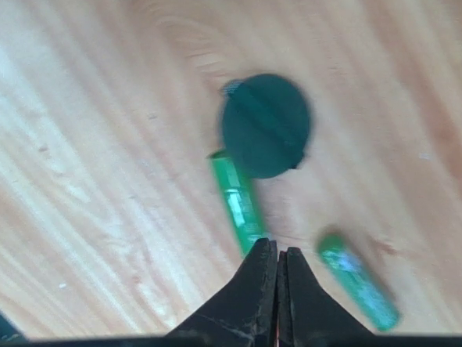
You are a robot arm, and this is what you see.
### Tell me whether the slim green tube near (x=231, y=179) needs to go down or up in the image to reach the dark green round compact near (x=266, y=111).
Up

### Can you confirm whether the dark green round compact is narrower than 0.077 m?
Yes

